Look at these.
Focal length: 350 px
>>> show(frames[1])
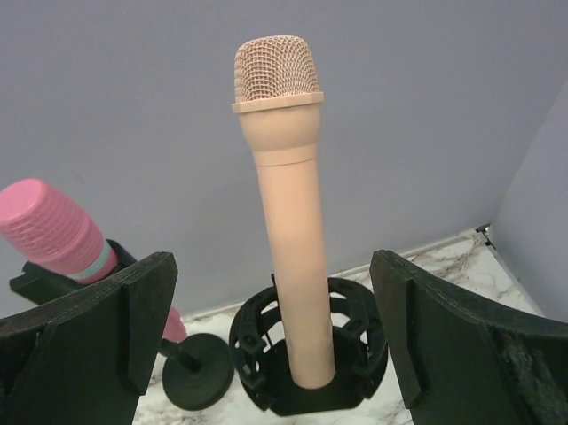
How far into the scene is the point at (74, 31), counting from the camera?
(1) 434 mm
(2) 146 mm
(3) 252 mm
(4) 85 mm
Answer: 3
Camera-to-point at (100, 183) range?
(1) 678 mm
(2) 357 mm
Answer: 2
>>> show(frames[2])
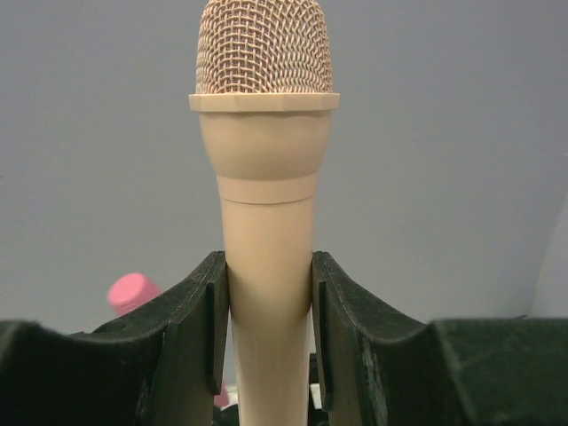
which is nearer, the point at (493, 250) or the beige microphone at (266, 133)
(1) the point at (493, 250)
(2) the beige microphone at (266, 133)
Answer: 2
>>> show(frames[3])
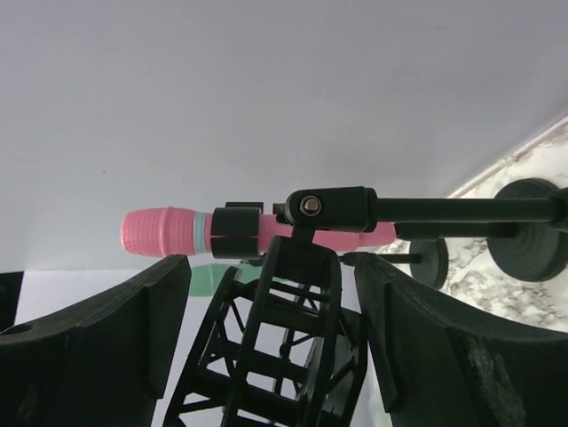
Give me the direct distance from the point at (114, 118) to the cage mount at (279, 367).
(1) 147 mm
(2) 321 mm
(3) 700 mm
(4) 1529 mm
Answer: 2
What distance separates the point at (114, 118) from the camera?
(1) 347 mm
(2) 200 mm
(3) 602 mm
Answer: 1
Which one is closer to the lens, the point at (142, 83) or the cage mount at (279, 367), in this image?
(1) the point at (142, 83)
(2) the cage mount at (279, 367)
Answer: 2
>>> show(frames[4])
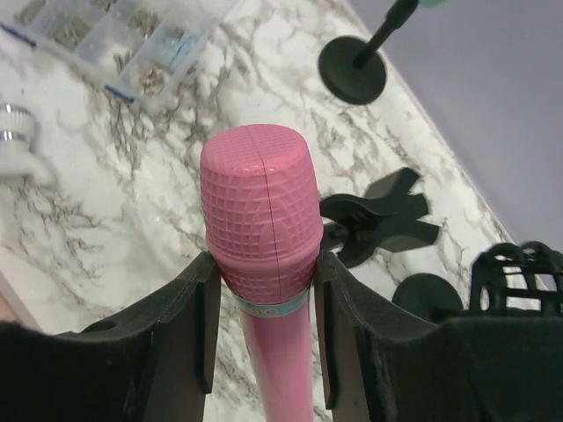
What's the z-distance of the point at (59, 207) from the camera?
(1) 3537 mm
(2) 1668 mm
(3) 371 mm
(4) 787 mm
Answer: 3
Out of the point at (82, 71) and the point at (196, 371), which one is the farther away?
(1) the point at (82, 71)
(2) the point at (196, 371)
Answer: 1
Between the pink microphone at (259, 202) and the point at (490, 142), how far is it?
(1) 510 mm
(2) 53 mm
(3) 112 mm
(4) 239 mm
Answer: 1
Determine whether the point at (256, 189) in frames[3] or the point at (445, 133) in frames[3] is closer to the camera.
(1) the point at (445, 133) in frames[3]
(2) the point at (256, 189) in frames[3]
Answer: 1
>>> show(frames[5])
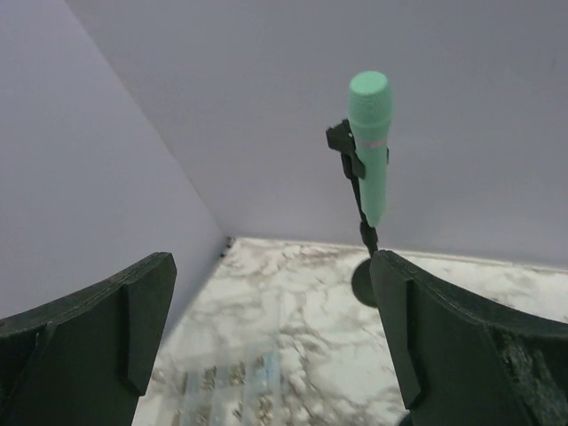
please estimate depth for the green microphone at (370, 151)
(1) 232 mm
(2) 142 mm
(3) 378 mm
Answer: 3
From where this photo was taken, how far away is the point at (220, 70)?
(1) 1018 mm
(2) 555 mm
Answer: 2
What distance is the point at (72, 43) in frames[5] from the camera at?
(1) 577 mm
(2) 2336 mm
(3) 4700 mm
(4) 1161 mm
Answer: 1
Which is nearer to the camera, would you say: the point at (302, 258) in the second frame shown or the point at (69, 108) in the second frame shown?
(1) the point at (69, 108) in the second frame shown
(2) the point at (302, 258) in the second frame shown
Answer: 2
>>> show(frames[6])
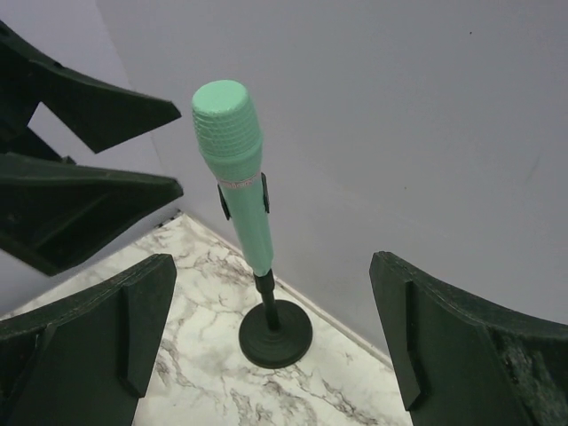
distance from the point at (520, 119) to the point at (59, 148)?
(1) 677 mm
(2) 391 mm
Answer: 1
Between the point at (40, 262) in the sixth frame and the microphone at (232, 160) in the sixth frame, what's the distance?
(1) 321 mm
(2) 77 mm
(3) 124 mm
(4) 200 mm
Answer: 3
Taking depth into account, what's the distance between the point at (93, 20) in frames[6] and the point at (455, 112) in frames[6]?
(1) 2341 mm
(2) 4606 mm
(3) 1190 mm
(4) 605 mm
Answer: 4
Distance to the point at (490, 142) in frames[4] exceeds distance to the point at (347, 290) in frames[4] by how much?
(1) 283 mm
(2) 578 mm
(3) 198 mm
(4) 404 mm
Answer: 4
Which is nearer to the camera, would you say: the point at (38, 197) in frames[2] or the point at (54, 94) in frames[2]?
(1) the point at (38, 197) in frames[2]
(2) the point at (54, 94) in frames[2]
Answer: 2
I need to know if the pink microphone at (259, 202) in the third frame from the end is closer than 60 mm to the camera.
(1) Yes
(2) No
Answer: 2
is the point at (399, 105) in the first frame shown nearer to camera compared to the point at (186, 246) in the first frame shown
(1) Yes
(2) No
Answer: 1
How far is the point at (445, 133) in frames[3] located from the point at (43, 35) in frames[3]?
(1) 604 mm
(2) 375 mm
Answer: 2
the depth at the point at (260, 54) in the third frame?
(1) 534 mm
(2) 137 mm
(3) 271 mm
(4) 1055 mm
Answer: 3
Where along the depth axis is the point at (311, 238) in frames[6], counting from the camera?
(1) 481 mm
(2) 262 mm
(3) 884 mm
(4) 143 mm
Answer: 1
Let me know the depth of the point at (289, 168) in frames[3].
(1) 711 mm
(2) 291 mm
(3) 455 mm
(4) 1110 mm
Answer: 3
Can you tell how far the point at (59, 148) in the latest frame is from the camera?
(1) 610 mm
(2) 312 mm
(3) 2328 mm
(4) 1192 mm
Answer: 1
